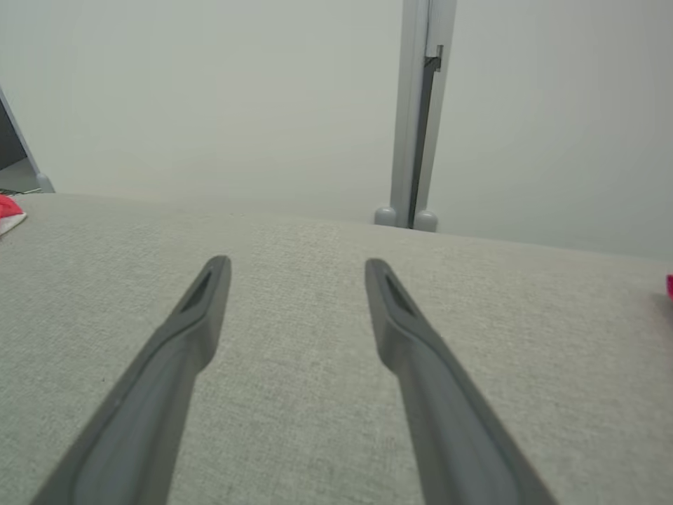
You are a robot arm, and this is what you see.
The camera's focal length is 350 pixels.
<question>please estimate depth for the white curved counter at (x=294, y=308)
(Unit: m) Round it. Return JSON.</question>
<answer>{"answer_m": null}</answer>
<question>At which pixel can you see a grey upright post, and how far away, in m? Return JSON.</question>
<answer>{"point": [416, 111], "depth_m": 0.54}</answer>
